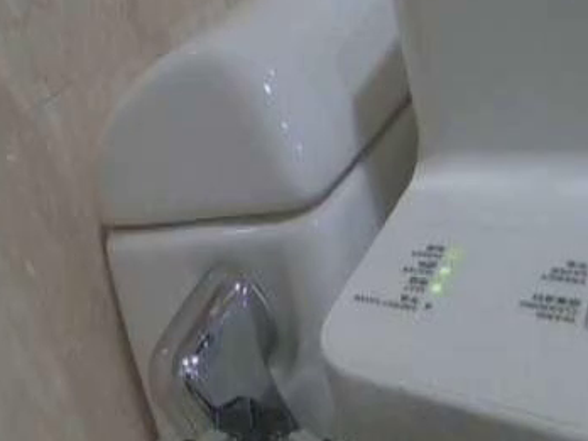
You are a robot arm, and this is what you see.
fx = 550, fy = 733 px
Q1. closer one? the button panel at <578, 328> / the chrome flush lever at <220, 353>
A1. The button panel.

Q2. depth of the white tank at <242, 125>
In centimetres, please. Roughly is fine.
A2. About 25 centimetres.

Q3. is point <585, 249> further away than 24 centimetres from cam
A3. no

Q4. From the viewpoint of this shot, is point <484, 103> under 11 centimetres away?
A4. no

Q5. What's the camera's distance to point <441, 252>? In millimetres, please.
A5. About 197 millimetres.

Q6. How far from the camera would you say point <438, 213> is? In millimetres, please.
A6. Estimated at 213 millimetres.

